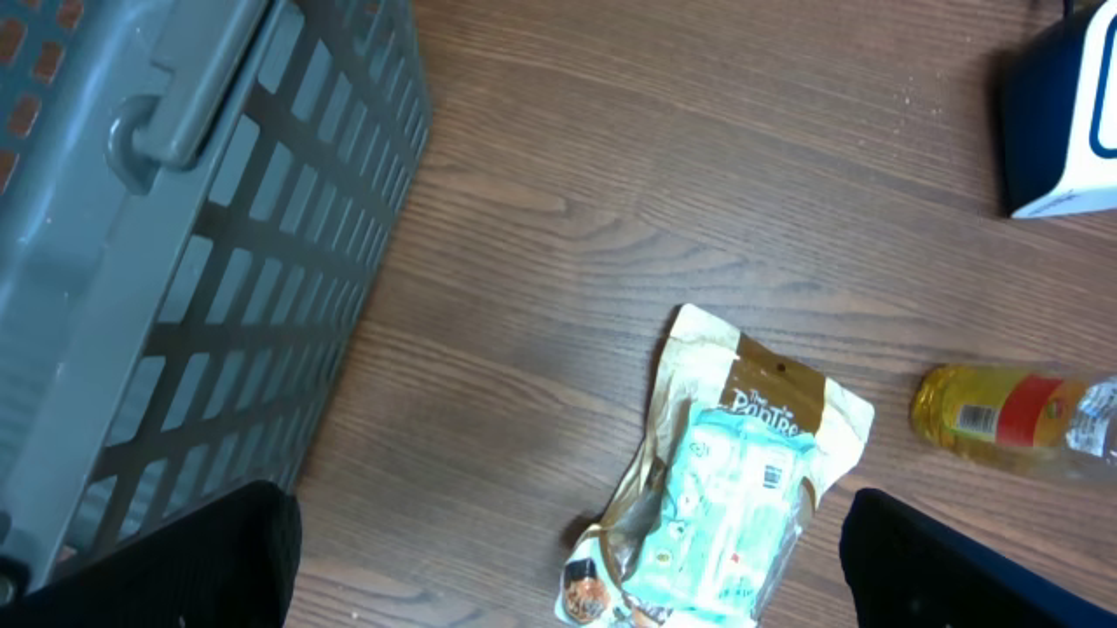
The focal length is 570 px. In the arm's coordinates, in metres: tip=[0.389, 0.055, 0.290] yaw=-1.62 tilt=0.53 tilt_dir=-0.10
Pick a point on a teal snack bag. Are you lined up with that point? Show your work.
Teal snack bag: at (733, 489)
Where the gripper would land: (545, 395)
Error right in the image ≈ 0.113 m
Error up in the image ≈ -0.052 m
Image right, in the arm's axes = (cos(yaw), sin(yaw)) = (cos(-1.62), sin(-1.62)) = (-0.049, -0.999)
Image up, in the arm's axes = (-sin(yaw), cos(yaw)) = (0.999, -0.049)
Move = error right · image right + error up · image up = 0.113 · (-0.049, -0.999) + (-0.052) · (0.999, -0.049) = (-0.057, -0.110) m
New position = tip + move = (0.389, 0.055) + (-0.057, -0.110) = (0.332, -0.055) m
Length of the move = √((-0.057)² + (-0.110)²) = 0.124 m
Lined up (within 0.02 m)? 0.124 ≥ 0.02, so no
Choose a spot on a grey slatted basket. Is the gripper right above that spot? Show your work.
Grey slatted basket: at (175, 208)
Where the gripper would land: (545, 395)
Error right in the image ≈ -0.094 m
Error up in the image ≈ 0.062 m
Image right, in the arm's axes = (cos(yaw), sin(yaw)) = (cos(-1.62), sin(-1.62)) = (-0.049, -0.999)
Image up, in the arm's axes = (-sin(yaw), cos(yaw)) = (0.999, -0.049)
Move = error right · image right + error up · image up = -0.094 · (-0.049, -0.999) + 0.062 · (0.999, -0.049) = (0.067, 0.091) m
New position = tip + move = (0.389, 0.055) + (0.067, 0.091) = (0.456, 0.146) m
Length of the move = √(0.067² + 0.091²) = 0.113 m
Lined up (within 0.02 m)? 0.113 ≥ 0.02, so no
